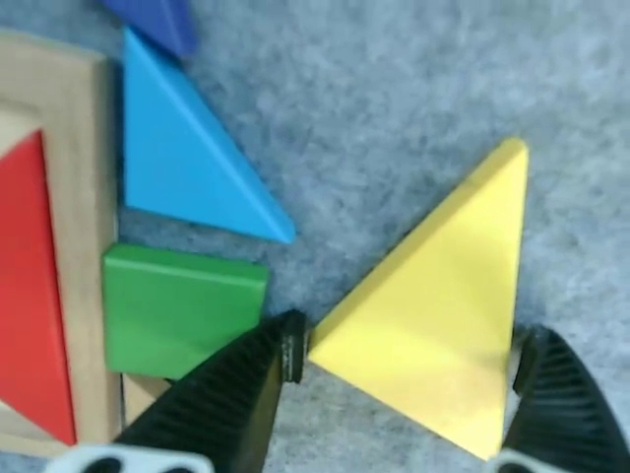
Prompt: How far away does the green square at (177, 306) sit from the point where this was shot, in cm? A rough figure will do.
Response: 10 centimetres, roughly.

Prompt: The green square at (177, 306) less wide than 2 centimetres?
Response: No

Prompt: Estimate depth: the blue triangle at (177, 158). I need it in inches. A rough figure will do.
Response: Somewhere near 3 inches.

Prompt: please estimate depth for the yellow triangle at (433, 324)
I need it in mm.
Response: I'd say 100 millimetres.

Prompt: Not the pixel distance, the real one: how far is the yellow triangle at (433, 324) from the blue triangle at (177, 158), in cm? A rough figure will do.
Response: About 6 centimetres apart.

